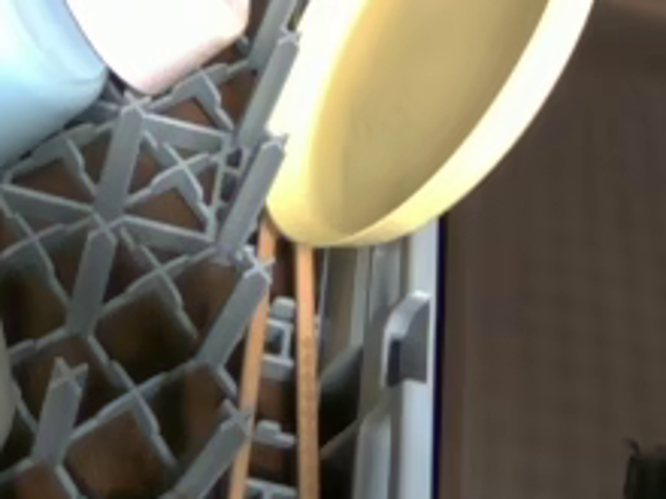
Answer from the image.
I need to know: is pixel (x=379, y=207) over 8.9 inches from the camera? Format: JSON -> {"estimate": true}
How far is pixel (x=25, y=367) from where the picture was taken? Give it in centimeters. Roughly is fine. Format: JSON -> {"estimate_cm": 38}
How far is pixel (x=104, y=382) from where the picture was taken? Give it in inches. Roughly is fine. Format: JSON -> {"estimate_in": 15}
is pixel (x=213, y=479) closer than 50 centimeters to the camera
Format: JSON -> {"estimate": true}
